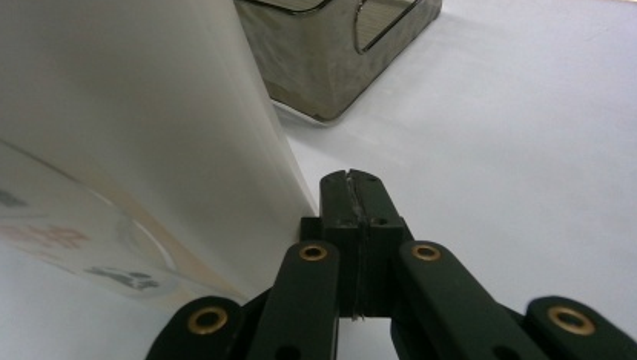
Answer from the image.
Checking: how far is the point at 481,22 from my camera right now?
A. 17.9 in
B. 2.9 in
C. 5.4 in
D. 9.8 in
D
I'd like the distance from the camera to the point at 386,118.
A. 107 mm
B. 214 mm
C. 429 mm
B
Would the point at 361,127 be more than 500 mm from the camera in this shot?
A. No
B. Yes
A
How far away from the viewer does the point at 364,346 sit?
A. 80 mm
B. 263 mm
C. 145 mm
C
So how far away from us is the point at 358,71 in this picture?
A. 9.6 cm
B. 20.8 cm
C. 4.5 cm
B
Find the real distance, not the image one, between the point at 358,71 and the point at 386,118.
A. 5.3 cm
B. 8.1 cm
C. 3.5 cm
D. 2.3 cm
C
